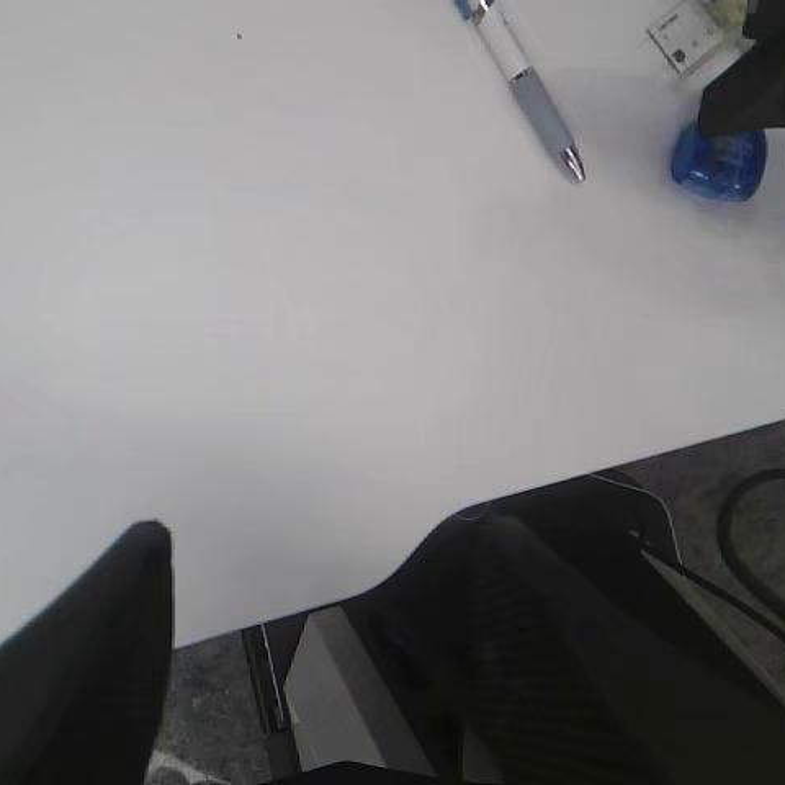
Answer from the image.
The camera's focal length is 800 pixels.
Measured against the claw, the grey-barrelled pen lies right.
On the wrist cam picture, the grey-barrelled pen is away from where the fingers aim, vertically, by 7.0 centimeters up.
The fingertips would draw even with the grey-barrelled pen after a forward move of 28.8 centimeters.
